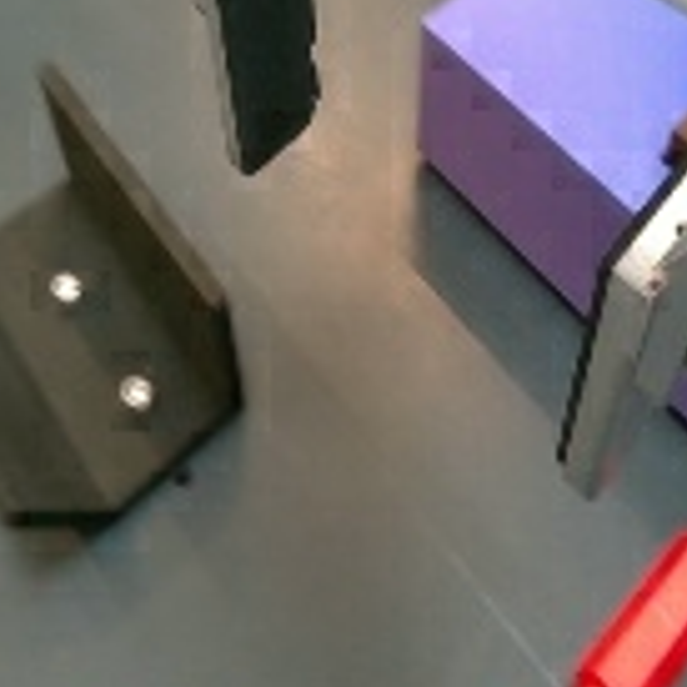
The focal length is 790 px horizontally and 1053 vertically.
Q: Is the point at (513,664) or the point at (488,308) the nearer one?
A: the point at (513,664)
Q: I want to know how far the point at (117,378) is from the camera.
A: roughly 29.6 centimeters
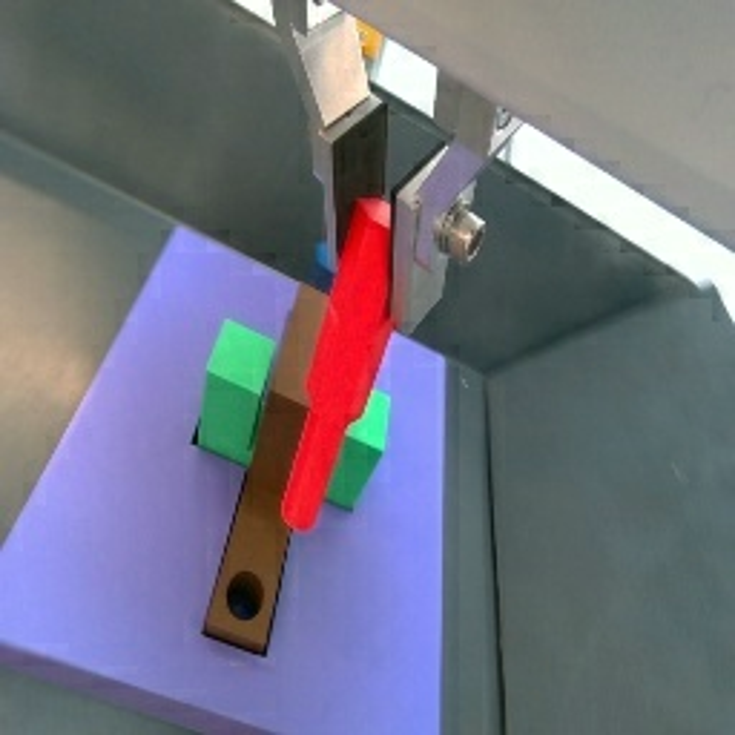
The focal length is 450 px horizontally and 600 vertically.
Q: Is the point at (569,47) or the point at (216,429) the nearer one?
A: the point at (569,47)
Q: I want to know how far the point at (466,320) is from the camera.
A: roughly 44.8 centimeters
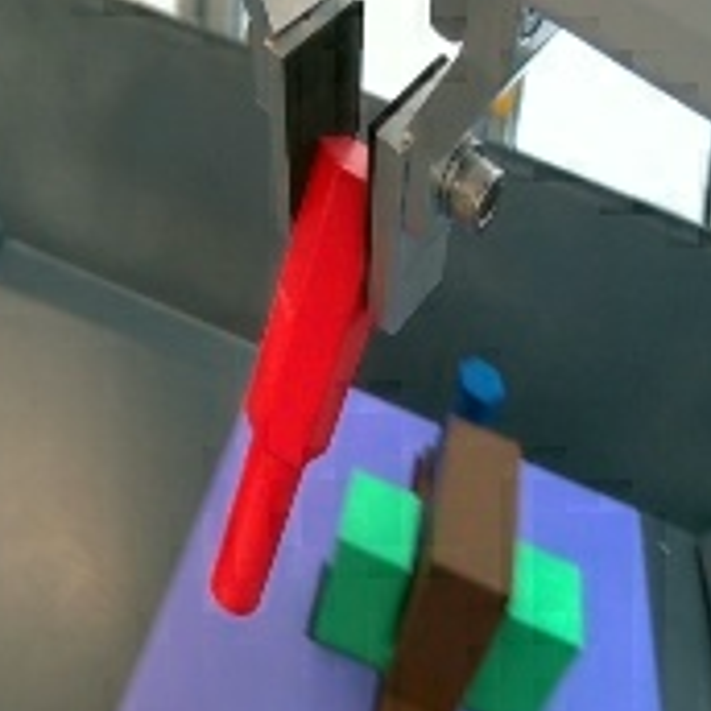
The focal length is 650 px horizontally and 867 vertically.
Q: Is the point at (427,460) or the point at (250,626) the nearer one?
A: the point at (250,626)
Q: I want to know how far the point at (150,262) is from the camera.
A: roughly 46.8 centimeters
